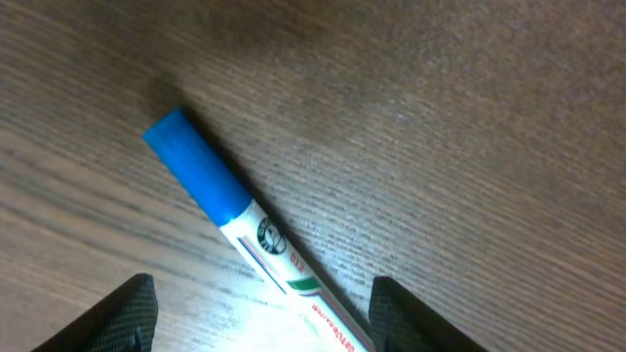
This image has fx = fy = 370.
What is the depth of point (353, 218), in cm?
13.5
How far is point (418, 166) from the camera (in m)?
0.130
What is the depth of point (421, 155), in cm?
12.9
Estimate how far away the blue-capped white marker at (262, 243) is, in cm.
11.8
